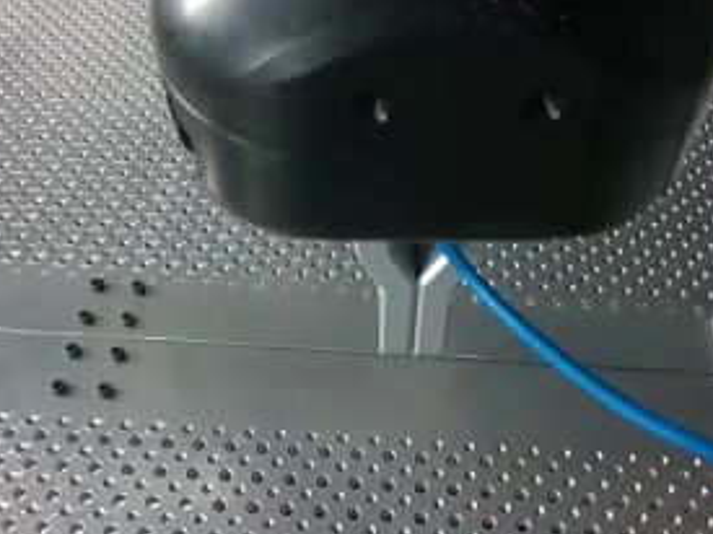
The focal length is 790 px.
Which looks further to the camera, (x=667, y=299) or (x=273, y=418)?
(x=667, y=299)

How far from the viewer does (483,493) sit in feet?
1.54

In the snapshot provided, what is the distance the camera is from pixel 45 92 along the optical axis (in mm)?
737

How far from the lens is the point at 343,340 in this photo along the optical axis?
21.56 inches

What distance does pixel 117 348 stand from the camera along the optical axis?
1.758 ft

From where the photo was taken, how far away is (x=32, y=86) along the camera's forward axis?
2.429 ft

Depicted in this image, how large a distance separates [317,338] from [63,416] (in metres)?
0.17

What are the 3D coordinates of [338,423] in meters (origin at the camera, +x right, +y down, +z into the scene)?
(-0.012, 0.101, 0.502)

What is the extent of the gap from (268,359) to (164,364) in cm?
7.0

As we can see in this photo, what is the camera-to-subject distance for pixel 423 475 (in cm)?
47.8

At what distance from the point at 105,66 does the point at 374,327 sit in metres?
0.41

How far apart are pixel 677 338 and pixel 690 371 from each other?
2.9cm

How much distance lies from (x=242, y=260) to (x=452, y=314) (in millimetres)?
164

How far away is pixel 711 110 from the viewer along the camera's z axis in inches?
28.81

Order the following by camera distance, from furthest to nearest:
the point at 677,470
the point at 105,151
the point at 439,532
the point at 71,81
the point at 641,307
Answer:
the point at 71,81
the point at 105,151
the point at 641,307
the point at 677,470
the point at 439,532

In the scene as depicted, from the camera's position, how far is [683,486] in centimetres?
47.6

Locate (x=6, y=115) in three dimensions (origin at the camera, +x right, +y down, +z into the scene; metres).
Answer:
(-0.312, -0.135, 0.712)

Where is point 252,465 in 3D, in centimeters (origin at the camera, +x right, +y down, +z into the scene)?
(-6.4, 12.2, 48.0)

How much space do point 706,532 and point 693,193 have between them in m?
0.30

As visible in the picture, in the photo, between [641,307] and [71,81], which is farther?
[71,81]

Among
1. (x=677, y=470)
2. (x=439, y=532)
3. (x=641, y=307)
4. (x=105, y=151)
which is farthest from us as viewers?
(x=105, y=151)

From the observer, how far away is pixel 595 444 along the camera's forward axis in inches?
19.50

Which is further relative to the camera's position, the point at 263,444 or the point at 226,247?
the point at 226,247
